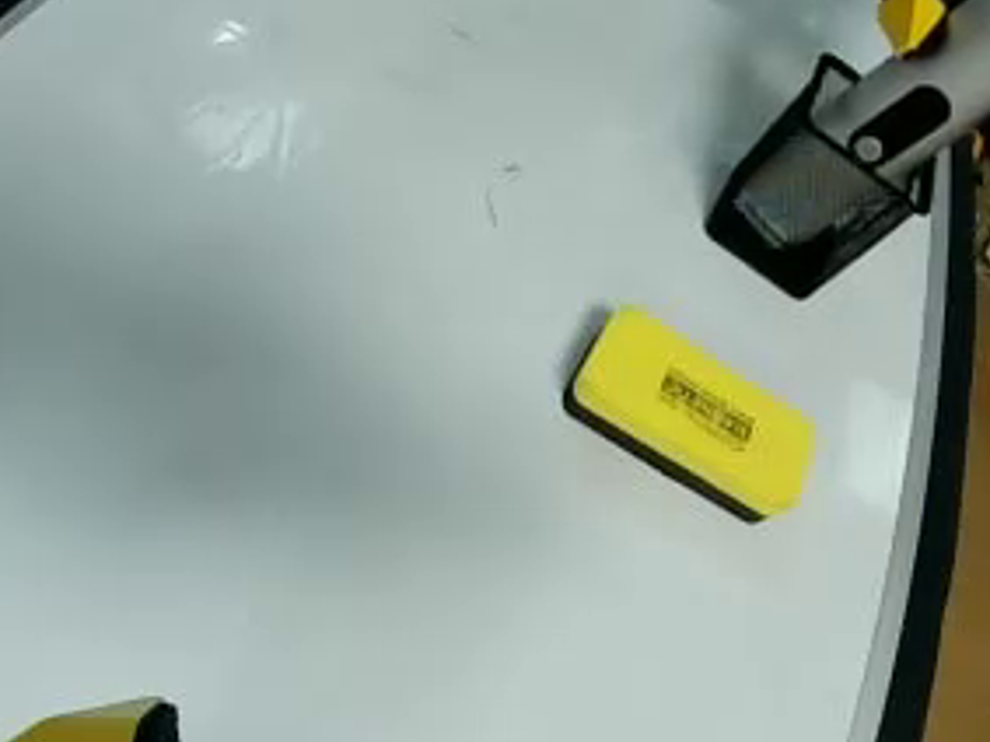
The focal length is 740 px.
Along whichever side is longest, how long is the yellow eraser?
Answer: Estimated 4.5in.
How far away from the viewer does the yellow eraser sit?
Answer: Maybe 12.2in.
